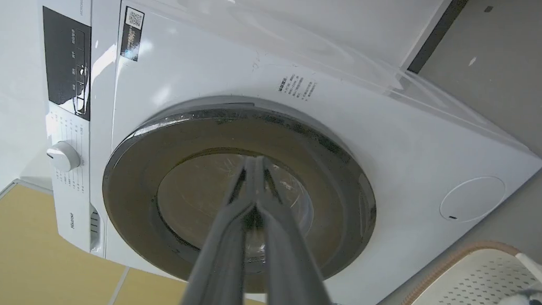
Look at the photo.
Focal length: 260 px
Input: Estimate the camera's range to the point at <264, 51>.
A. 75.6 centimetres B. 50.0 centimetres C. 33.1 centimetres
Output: C.
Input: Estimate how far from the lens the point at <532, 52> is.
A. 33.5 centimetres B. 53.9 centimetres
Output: B.
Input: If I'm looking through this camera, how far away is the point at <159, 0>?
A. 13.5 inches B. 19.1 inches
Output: A.
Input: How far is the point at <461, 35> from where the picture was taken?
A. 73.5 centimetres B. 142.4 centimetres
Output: A.
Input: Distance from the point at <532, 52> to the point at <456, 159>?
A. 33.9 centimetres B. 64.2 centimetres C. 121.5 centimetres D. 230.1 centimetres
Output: A.
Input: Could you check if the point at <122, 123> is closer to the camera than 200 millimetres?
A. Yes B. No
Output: B.
